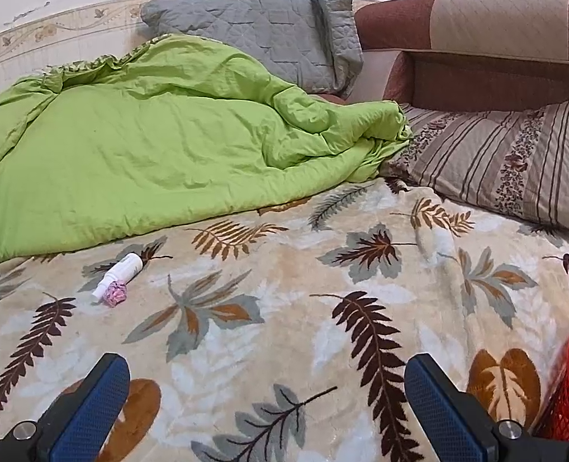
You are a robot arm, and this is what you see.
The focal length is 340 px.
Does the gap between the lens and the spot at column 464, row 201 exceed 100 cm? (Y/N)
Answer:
N
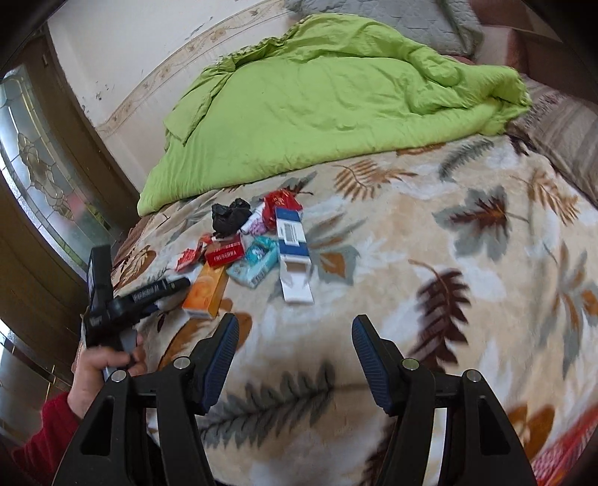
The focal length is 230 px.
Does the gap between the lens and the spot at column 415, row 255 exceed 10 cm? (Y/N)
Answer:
Y
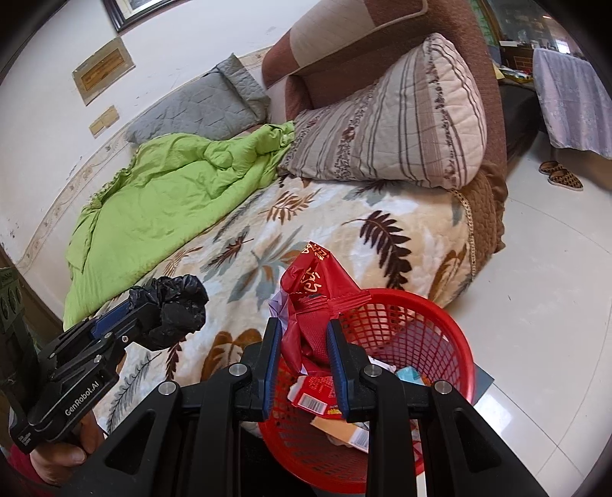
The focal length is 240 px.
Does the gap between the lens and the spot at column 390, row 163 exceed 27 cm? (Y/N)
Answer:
Y
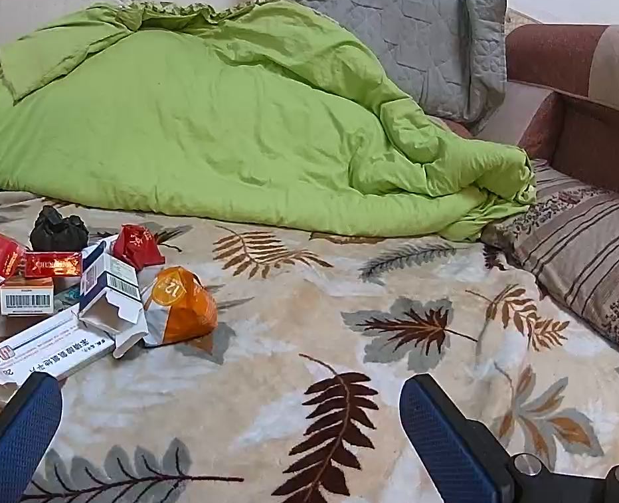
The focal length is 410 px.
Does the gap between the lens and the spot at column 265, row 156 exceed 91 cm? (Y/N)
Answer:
N
